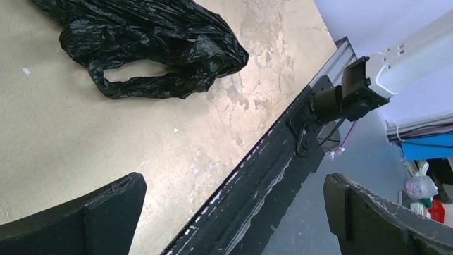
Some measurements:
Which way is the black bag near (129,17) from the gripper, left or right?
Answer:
left
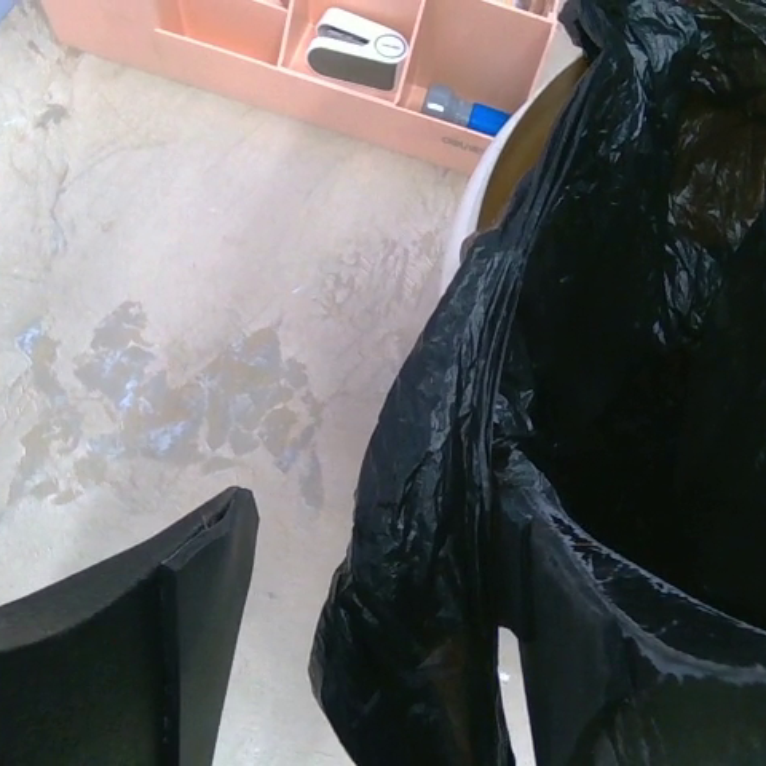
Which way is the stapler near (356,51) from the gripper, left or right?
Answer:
left
